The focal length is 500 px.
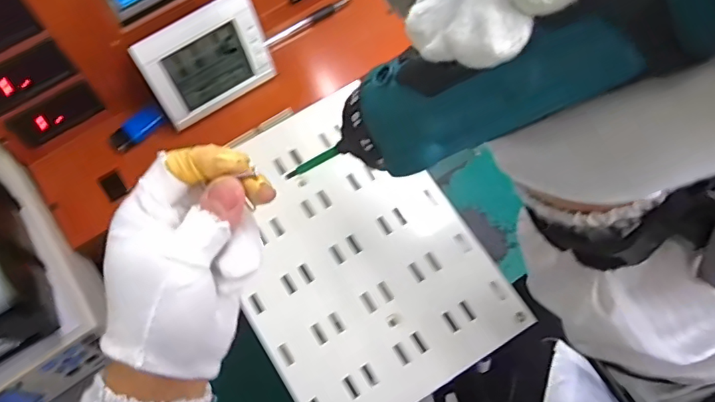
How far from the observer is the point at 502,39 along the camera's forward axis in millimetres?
139

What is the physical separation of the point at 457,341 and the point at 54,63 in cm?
39.9

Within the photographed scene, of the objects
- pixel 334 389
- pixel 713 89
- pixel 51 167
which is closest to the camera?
pixel 713 89

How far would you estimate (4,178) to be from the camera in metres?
0.421

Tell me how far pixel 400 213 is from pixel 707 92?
0.851 ft

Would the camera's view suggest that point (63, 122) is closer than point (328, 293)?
No

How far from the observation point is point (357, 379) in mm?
347

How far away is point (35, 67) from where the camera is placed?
40.4cm

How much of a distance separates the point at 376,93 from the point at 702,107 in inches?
3.73

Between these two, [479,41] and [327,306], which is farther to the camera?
[327,306]

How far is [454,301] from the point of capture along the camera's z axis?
14.56 inches

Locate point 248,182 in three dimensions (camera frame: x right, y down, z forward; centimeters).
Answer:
(-5.6, -0.9, 25.1)

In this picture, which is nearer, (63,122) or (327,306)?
(327,306)

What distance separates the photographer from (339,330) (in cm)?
35.7

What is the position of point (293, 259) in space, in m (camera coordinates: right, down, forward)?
(-0.048, 0.044, 0.370)

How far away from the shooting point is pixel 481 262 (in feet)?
1.236

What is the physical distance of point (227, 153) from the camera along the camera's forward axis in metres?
0.247

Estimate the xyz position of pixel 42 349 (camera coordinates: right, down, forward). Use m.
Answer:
(-0.246, 0.116, 0.365)

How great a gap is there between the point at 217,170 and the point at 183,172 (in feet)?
0.063

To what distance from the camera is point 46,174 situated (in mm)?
446

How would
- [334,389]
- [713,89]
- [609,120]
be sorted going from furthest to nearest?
[334,389] > [609,120] > [713,89]

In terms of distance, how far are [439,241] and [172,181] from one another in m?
0.206

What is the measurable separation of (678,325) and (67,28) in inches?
17.95
